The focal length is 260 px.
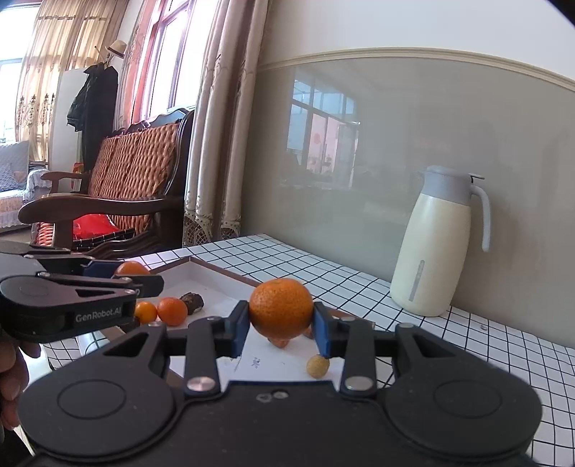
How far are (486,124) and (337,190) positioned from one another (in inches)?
16.18

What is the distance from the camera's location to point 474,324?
415 mm

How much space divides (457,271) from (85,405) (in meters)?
0.53

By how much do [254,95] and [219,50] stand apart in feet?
0.66

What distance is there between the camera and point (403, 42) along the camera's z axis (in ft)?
1.56

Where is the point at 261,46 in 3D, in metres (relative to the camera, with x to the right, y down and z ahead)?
(-0.068, -0.687, 0.738)

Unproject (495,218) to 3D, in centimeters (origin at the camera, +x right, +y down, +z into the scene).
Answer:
(44.0, -5.6, 42.2)

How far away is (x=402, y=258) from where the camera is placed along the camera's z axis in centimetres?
47.2

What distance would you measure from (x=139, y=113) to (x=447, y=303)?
2233mm

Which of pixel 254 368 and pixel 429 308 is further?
pixel 429 308

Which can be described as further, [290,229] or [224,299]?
[290,229]

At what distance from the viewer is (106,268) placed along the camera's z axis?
0.19m

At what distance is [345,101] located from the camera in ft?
2.00

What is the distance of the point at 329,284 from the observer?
21.53 inches

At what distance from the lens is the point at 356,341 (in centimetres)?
8.0

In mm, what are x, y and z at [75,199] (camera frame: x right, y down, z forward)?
(-601, -133, 606)

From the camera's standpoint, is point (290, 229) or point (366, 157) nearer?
point (366, 157)

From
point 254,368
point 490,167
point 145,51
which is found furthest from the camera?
point 145,51

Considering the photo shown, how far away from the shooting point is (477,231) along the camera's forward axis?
45.3 cm

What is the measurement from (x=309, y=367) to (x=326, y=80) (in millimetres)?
691

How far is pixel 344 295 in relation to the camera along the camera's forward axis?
504mm

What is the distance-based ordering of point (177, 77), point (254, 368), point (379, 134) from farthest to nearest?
point (177, 77) → point (379, 134) → point (254, 368)

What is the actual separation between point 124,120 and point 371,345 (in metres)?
2.22
